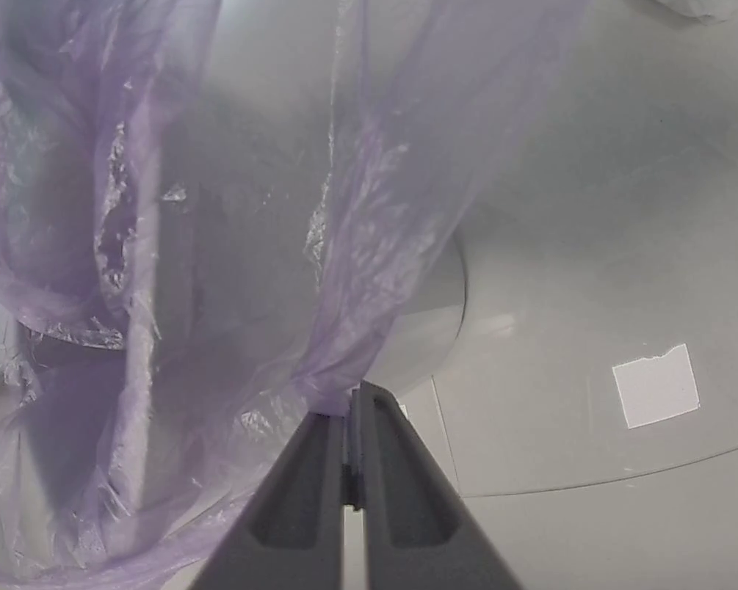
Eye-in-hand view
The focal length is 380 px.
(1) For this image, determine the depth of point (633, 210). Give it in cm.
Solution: The camera is separated from point (633, 210) by 21.5 cm.
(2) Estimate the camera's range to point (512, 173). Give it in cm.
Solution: Seen from the camera, point (512, 173) lies at a depth of 26.3 cm.
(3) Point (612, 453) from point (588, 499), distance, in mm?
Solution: The 3D distance between point (612, 453) and point (588, 499) comes to 35 mm.
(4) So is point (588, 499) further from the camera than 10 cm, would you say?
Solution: yep
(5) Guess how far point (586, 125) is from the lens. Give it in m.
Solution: Point (586, 125) sits 0.228 m from the camera.
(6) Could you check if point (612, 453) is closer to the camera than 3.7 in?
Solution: nope
